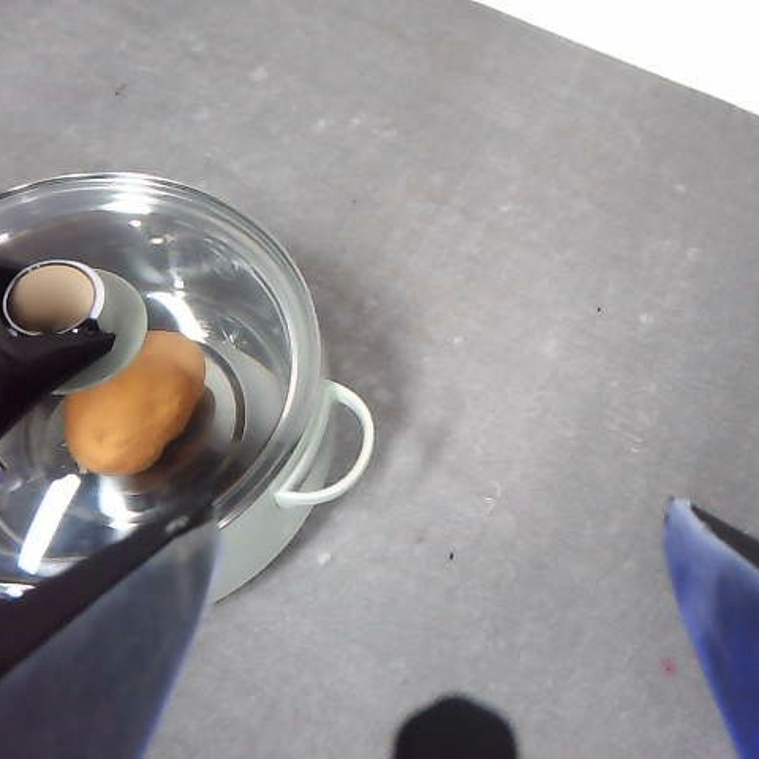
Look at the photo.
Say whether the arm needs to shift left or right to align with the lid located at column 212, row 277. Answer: Left.
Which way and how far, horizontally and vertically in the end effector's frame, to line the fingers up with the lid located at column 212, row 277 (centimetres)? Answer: Left: 14.2 centimetres, then down: 3.0 centimetres.
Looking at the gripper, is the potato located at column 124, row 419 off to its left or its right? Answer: Left.
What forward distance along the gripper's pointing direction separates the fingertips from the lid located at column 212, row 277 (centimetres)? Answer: 31.9 centimetres.
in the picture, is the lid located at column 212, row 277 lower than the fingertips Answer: No.
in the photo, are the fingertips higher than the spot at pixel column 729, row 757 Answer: Yes.
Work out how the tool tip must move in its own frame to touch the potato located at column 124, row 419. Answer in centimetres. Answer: Left: 17.8 centimetres, then down: 9.4 centimetres, then forward: 24.9 centimetres.
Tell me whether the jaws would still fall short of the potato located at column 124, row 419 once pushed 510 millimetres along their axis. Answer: No.
